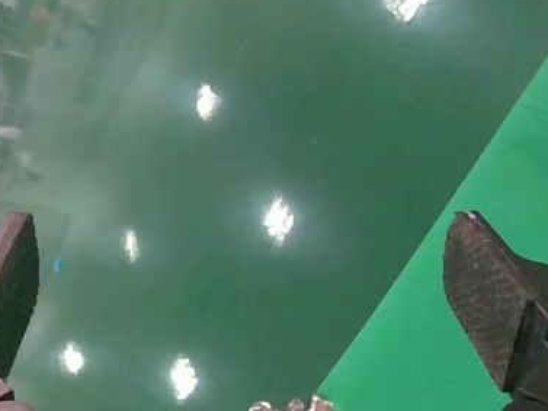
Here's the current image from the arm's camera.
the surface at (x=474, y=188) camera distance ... 36.3 cm
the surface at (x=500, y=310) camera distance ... 13.6 cm
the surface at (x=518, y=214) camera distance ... 34.1 cm
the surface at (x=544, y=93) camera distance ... 33.9 cm
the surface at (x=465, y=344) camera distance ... 35.5 cm
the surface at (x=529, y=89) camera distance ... 34.5 cm
